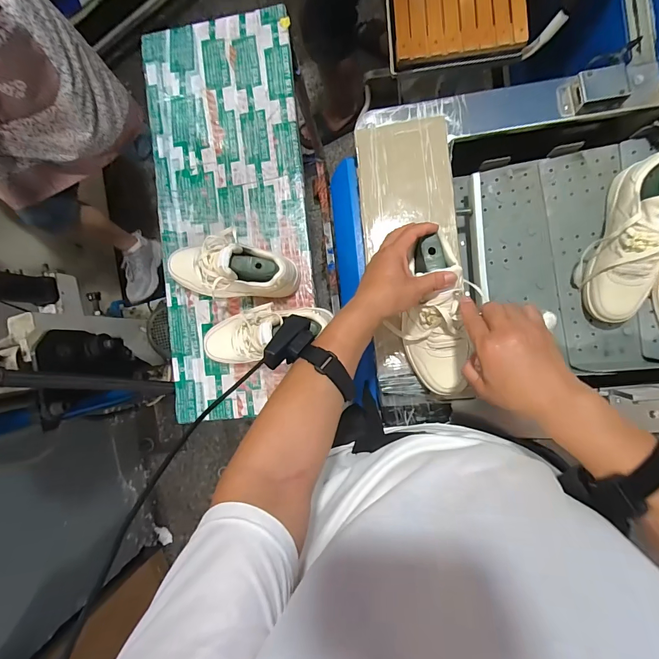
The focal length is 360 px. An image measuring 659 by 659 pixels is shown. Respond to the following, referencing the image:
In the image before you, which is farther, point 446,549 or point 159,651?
point 446,549

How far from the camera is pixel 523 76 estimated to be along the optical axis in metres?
1.077

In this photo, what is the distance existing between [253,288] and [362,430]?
1.053ft

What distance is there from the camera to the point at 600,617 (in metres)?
0.216

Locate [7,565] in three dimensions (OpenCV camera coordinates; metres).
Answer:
(-1.041, 0.763, 1.170)

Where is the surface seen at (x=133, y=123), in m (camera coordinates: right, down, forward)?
(-0.530, -0.557, 0.979)

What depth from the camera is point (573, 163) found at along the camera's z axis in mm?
642

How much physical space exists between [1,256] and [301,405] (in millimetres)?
1225

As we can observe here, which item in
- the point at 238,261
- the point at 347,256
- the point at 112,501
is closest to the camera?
the point at 238,261

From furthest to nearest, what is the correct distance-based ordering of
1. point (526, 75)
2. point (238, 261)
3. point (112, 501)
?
point (112, 501) > point (526, 75) > point (238, 261)

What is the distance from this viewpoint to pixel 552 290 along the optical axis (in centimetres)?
65.7

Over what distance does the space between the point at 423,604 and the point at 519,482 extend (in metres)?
0.172

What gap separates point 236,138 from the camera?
29.52 inches

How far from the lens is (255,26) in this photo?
2.435 feet

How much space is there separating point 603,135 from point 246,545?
907 millimetres

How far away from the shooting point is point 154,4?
137.7 cm

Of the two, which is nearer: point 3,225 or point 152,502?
point 3,225

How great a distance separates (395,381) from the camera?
0.627 m

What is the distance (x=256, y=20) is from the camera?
29.14 inches

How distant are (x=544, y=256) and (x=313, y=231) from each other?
3.088 ft

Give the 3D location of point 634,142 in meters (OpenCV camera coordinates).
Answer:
(0.521, -0.321, 0.618)

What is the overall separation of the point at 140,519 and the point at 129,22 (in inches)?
75.49

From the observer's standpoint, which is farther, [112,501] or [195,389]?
[112,501]
